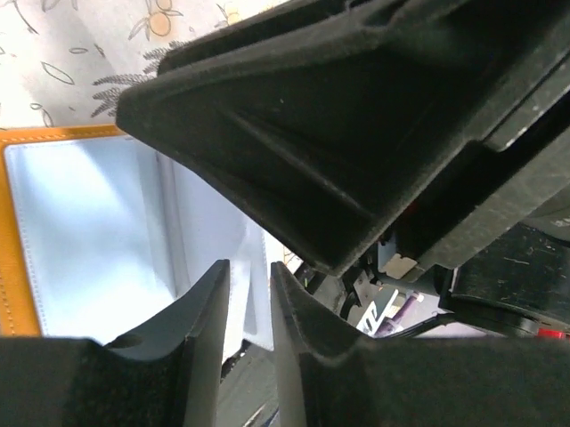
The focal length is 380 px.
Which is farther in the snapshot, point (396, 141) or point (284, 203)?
point (284, 203)

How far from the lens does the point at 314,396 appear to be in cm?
5.7

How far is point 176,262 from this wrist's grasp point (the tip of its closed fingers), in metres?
0.060

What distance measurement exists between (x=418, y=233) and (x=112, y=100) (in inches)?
5.51

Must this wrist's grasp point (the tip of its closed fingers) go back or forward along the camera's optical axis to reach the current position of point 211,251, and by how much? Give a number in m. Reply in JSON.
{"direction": "forward", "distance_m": 0.033}

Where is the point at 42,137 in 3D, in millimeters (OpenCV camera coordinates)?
(-97, -30, 145)

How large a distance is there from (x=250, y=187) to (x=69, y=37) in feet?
0.354

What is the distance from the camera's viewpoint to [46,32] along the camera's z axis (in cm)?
14.3

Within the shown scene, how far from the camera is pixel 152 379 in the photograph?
4.6cm

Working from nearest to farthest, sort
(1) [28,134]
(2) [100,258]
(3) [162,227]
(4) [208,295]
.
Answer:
(4) [208,295], (1) [28,134], (2) [100,258], (3) [162,227]

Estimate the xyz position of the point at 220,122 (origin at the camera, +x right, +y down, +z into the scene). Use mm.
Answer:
(-17, -24, 101)

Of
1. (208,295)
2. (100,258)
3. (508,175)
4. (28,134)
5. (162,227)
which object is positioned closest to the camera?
(508,175)

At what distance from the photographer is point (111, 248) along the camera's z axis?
0.553 ft

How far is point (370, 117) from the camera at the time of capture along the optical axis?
90mm

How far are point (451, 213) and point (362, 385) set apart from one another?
0.062m

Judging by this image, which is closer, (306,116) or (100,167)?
(306,116)

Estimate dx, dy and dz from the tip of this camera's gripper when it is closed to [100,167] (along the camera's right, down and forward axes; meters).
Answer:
(-0.067, -0.040, 0.013)

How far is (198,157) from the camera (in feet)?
0.366

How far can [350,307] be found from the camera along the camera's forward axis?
310 mm

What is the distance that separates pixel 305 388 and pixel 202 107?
0.235 feet

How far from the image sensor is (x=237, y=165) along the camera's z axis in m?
0.109

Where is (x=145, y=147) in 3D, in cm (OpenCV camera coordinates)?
(-6.5, -3.1, 17.5)

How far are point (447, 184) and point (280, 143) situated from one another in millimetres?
42

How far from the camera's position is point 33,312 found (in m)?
0.148

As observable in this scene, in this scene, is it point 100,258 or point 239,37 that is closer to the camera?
point 239,37

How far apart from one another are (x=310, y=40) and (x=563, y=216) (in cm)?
7.6

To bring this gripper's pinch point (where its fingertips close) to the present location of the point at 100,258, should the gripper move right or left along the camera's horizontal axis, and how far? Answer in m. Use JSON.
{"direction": "left", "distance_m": 0.069}
